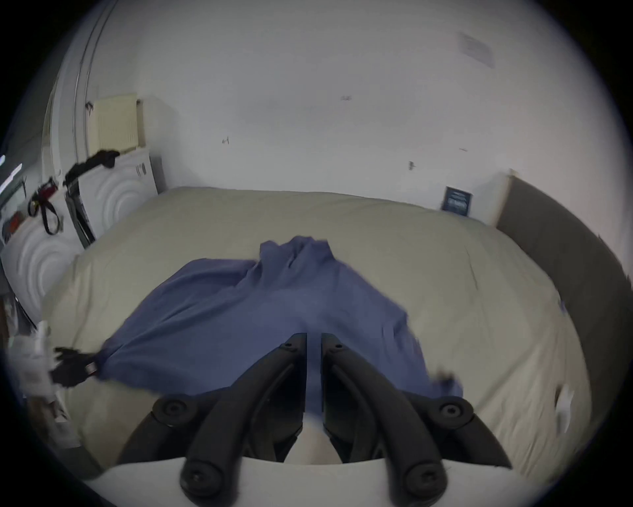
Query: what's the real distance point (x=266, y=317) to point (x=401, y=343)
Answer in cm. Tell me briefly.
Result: Around 22.8 centimetres.
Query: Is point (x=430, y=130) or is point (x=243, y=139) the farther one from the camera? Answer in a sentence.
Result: The farther one is point (x=243, y=139).
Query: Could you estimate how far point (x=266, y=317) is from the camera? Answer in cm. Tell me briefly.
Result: 29.4 centimetres.
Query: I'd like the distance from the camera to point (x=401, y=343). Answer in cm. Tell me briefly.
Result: 26.3 centimetres or so.
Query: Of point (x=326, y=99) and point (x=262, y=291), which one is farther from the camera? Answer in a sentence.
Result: Point (x=326, y=99) sits farther back.
